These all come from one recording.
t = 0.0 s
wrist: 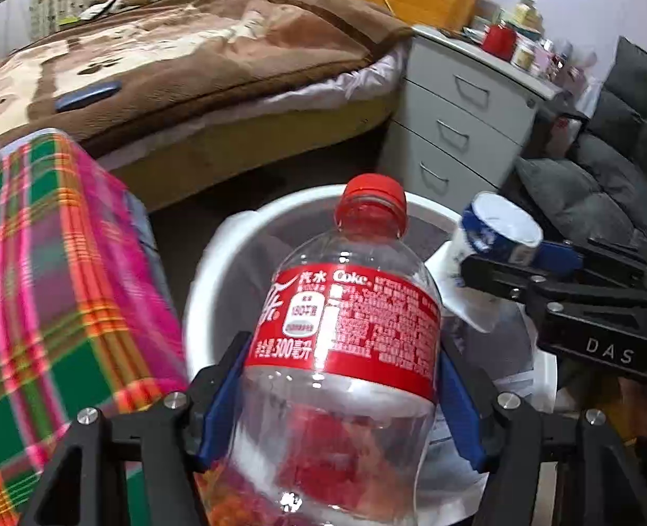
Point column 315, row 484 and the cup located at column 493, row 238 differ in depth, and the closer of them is point column 315, row 484.
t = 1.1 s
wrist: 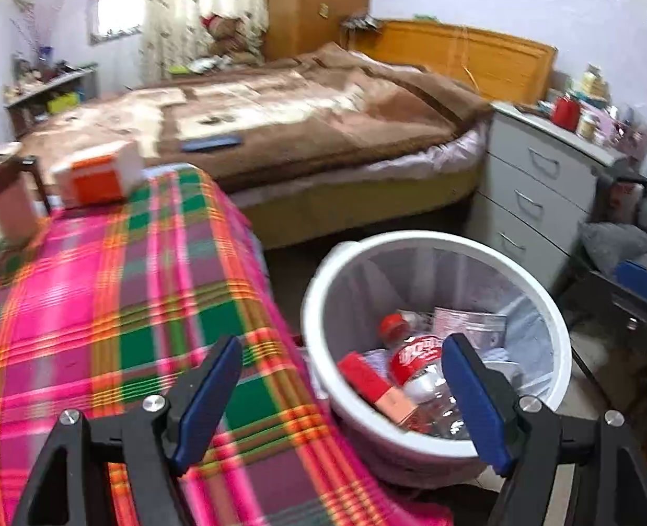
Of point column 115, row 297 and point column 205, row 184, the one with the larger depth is point column 205, row 184.
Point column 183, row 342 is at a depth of 9.0 in.
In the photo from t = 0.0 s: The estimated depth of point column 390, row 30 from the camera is 26.4 in.
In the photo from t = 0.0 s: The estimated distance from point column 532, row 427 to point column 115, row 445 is 4.2 in.
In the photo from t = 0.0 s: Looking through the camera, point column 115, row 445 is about 2.4 in away.
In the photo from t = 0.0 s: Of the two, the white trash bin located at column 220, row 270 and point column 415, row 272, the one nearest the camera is point column 415, row 272.
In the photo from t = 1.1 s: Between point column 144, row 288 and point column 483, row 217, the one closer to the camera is point column 144, row 288.
